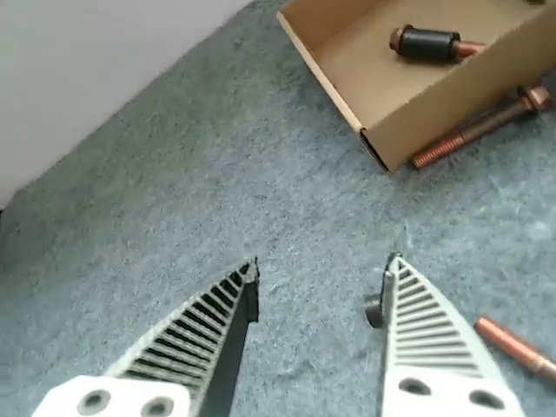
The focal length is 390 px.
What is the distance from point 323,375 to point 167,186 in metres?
0.235

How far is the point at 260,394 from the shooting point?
238mm

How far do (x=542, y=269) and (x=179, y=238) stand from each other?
0.848 ft

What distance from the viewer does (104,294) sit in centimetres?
36.4

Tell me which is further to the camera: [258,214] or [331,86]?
[258,214]

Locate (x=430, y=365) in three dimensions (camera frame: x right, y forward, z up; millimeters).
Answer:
(33, 86, -34)

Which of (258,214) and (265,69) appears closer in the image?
(258,214)

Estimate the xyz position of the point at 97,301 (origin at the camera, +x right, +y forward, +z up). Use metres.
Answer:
(-0.167, 0.366, -0.086)

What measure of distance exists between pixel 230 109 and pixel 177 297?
0.178 m

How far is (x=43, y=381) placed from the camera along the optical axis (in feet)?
1.197

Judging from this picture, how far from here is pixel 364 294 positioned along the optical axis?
0.226 metres

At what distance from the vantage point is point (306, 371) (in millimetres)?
228

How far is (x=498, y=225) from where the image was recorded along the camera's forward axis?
20.2 cm

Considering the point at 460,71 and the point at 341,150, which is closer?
the point at 460,71

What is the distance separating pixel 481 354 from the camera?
3.44 inches

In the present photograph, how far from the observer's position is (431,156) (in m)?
0.232

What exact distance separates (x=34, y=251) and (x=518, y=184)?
499 millimetres

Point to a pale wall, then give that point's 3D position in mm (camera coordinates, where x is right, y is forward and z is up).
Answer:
(88, 78), at (-220, 459, 152)
